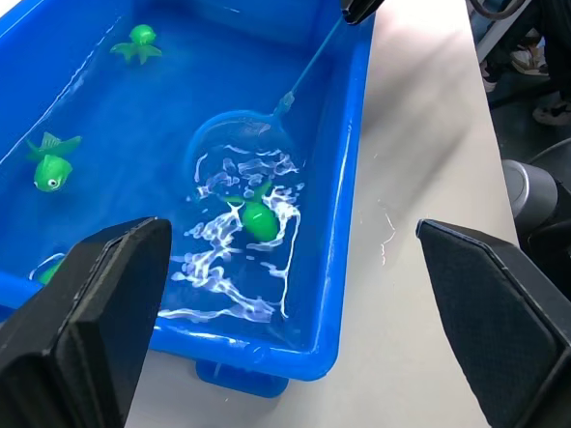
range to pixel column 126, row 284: 0.065 m
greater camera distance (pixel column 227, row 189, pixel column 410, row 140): pixel column 410, row 140
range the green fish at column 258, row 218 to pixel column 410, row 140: 0.154 m
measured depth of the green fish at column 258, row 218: 0.184 m
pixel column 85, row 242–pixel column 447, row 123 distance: 0.297 m
